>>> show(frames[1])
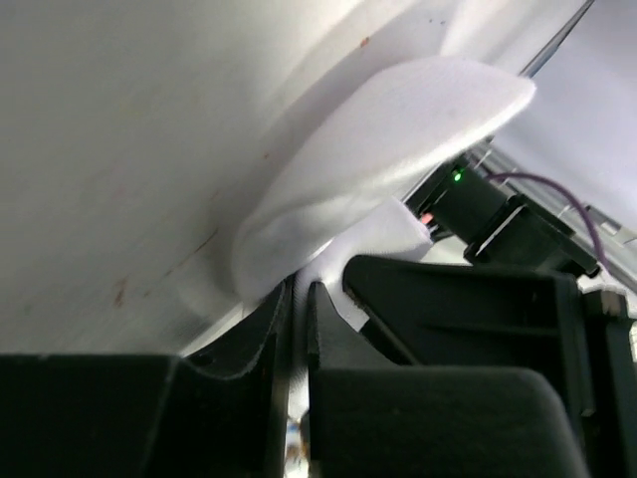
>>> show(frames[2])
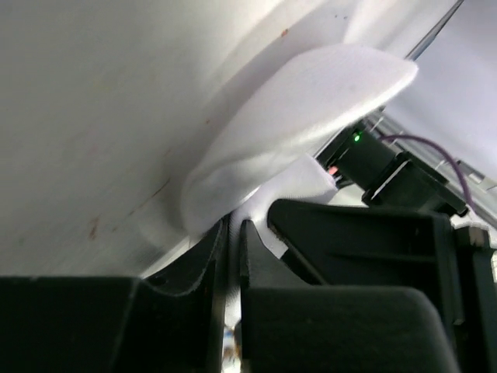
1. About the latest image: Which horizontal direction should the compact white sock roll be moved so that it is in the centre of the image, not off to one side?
Left.
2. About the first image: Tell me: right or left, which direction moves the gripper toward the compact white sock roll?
Right.
